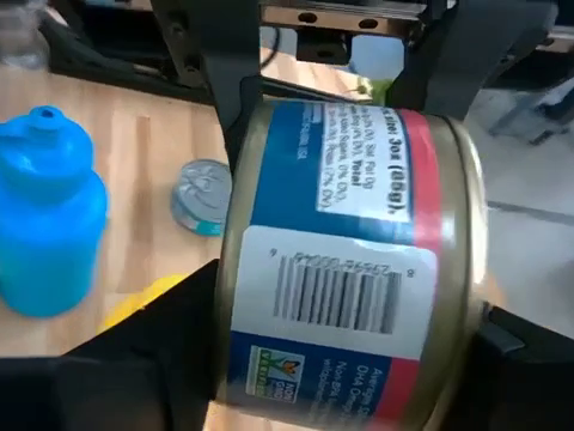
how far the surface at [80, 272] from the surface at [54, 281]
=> 1.8 cm
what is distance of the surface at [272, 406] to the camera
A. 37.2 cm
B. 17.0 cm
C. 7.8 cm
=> C. 7.8 cm
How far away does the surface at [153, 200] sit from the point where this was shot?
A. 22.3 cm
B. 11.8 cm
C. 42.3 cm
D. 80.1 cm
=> C. 42.3 cm
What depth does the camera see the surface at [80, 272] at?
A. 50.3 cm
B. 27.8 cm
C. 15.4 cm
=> B. 27.8 cm
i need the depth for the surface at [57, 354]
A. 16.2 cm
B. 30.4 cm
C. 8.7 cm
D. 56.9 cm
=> B. 30.4 cm
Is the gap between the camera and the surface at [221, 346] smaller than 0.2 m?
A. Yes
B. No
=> A. Yes
